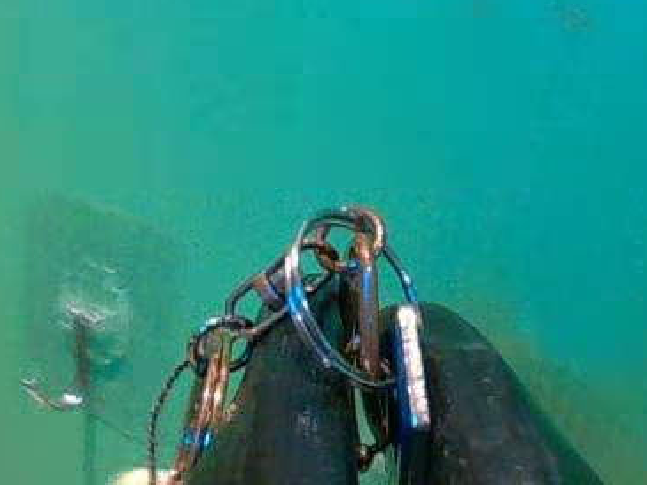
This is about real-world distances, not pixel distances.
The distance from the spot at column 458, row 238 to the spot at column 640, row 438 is 4.3 cm.
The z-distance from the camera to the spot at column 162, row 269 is 17.0 cm.
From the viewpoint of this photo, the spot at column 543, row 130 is 11.4 cm away.
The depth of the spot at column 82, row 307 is 18.9 cm.
